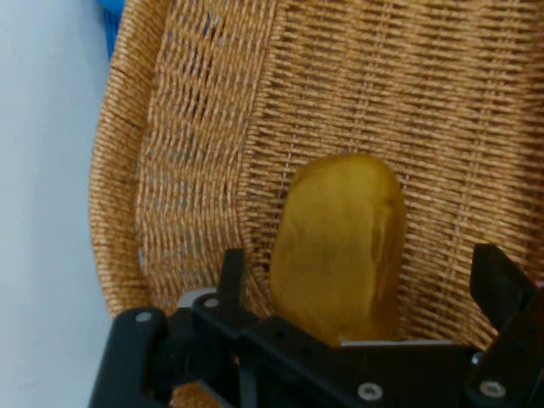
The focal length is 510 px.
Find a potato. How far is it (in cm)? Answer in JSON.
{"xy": [340, 246], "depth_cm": 21.4}
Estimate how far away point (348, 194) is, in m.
0.216
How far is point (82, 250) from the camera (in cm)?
35.6
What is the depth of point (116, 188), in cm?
23.8
